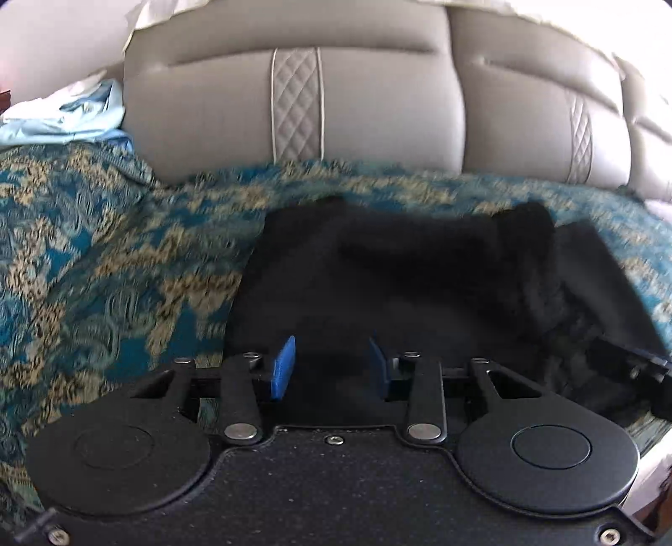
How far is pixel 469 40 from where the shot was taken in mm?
510

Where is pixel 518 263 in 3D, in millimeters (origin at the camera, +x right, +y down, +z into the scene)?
(139, 0, 208)

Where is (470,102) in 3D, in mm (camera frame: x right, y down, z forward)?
(279, -332, 538)

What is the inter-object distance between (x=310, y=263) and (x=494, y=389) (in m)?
0.172

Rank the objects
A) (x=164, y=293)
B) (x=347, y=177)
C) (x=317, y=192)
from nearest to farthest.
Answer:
(x=164, y=293) → (x=317, y=192) → (x=347, y=177)

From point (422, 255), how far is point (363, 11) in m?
0.532

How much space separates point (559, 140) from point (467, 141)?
9.93 inches

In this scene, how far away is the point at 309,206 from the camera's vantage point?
0.898 feet

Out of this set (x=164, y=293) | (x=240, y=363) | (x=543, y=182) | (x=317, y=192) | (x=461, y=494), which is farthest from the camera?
(x=543, y=182)

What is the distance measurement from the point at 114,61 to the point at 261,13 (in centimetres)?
44.9

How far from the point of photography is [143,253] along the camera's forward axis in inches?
11.37

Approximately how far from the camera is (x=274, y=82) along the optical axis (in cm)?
46.6

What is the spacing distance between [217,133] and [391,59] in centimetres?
34.8

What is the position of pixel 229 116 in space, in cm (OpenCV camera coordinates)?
(-18.1, -25.5, 47.7)

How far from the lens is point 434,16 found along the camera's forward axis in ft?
1.576

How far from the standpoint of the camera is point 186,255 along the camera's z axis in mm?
281

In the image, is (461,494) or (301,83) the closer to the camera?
(461,494)

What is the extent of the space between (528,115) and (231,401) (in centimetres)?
73.5

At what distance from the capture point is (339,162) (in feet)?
1.683

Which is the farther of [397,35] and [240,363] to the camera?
[397,35]

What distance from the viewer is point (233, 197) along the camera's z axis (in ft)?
1.316

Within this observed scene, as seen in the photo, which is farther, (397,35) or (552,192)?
(397,35)

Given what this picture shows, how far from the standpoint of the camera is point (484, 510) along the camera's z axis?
3.6 centimetres
